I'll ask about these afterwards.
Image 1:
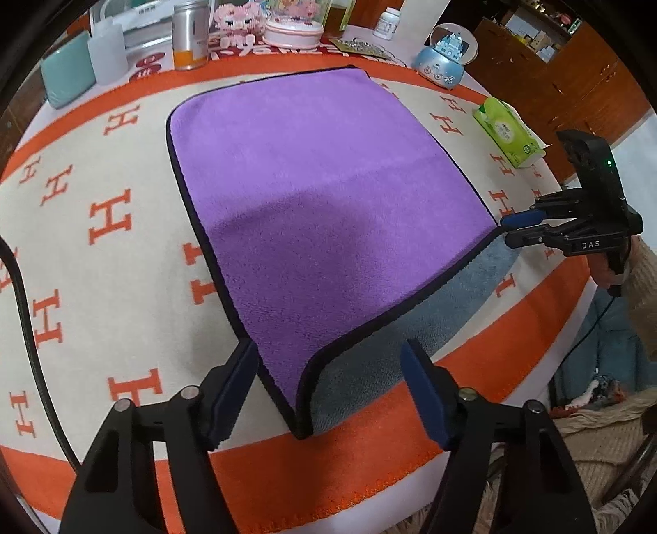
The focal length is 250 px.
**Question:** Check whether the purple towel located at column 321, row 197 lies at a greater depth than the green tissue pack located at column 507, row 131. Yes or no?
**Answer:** no

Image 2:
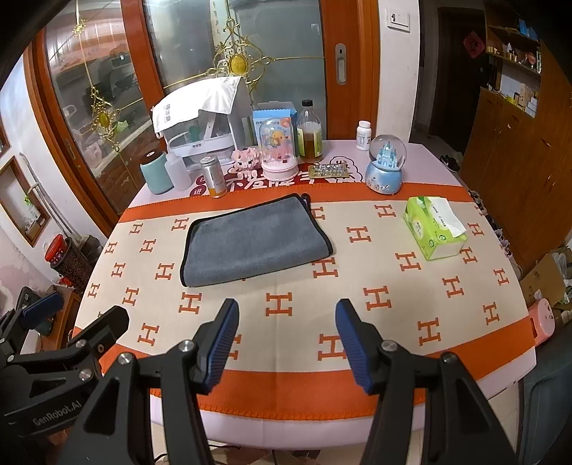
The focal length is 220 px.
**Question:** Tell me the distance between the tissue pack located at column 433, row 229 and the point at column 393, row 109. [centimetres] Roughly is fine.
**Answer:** 57

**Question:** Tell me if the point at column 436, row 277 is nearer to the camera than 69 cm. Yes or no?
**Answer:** yes

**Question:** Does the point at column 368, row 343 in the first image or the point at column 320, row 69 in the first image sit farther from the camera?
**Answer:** point at column 320, row 69 in the first image

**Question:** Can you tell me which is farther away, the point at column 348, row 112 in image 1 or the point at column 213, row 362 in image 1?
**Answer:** point at column 348, row 112 in image 1

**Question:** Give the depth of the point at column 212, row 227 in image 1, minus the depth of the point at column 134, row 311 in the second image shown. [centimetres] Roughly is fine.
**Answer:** -22

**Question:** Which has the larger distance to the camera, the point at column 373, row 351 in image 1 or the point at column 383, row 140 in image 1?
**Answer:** point at column 383, row 140 in image 1

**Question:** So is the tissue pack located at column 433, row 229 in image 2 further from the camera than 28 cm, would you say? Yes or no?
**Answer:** yes

